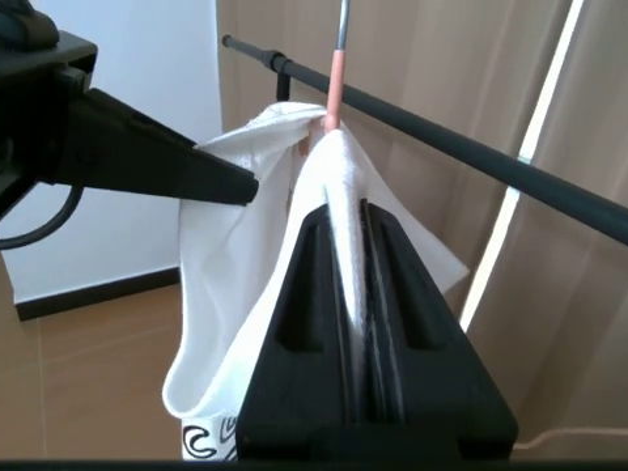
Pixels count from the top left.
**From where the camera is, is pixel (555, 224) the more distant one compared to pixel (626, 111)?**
Yes

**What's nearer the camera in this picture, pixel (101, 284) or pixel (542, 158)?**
Pixel (542, 158)

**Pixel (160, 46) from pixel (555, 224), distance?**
138.0 cm

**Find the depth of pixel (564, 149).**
57.8 cm

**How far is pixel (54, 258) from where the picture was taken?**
160.9 cm

